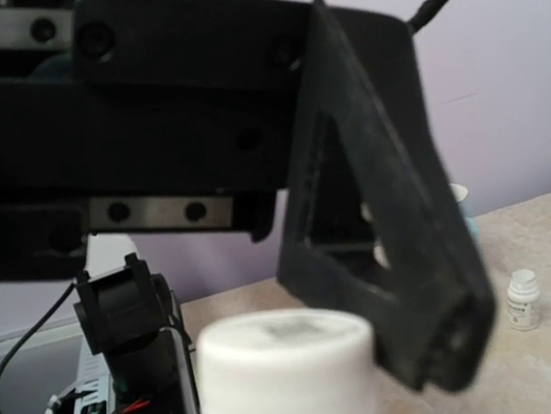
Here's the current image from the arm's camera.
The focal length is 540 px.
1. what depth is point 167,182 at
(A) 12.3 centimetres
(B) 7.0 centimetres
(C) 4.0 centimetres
(A) 12.3 centimetres
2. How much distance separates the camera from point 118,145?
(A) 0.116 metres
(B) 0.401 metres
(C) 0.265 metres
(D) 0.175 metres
(A) 0.116 metres
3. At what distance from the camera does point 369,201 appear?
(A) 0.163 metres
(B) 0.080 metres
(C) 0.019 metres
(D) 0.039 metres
(B) 0.080 metres
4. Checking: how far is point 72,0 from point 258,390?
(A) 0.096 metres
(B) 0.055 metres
(A) 0.096 metres
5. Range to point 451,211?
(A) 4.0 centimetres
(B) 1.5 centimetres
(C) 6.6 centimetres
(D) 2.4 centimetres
(C) 6.6 centimetres
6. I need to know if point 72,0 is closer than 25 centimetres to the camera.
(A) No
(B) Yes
(B) Yes
